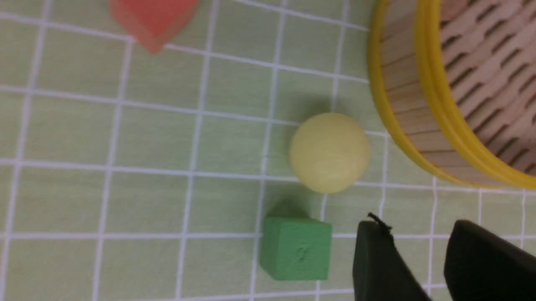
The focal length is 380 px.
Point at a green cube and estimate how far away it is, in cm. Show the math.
Location: (296, 238)
Opposite edges: (261, 247), (330, 251)
Span in the image = √((330 - 261)² + (251 - 247)²) = 69 px
Real span ≈ 4.6 cm
Depth = focal length × real span / span in the image = 380 × 4.6 / 69 = 25.3 cm
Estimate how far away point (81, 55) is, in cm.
22.8
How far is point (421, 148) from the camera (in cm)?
28.1
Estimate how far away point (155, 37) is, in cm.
20.7
